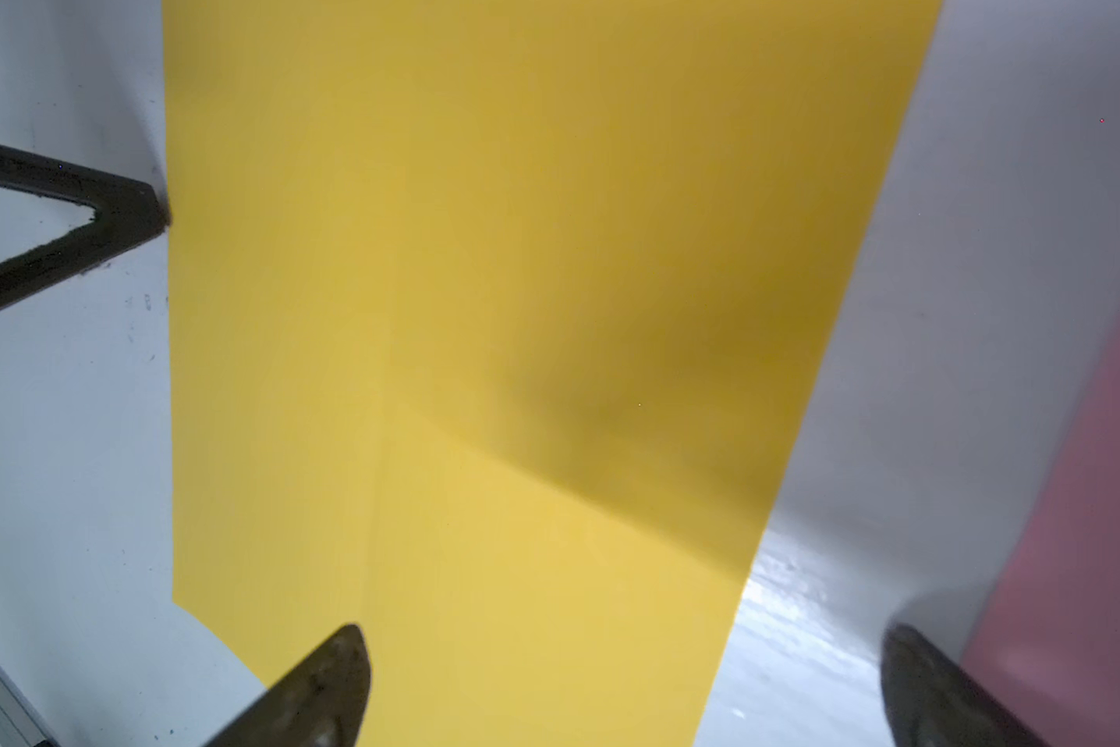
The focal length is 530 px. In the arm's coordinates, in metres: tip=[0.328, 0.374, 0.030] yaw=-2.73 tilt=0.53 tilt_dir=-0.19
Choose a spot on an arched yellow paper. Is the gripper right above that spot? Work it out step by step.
Arched yellow paper: at (533, 123)
Spot straight below the gripper: (668, 578)
Error right in the picture: about -0.031 m
Error up in the picture: about 0.092 m
Picture right, in the arm's axes = (cos(yaw), sin(yaw)) = (cos(-2.73), sin(-2.73)) = (-0.916, -0.400)
Picture up, in the arm's axes = (-sin(yaw), cos(yaw)) = (0.400, -0.916)
Move = error right * picture right + error up * picture up = -0.031 * (-0.916, -0.400) + 0.092 * (0.400, -0.916) = (0.065, -0.072) m
Target = tip + move = (0.328, 0.374) + (0.065, -0.072) = (0.393, 0.302) m
Distance to move = sqrt(0.065^2 + (-0.072)^2) = 0.097 m
Lined up (within 0.02 m)? 0.097 >= 0.02, so no
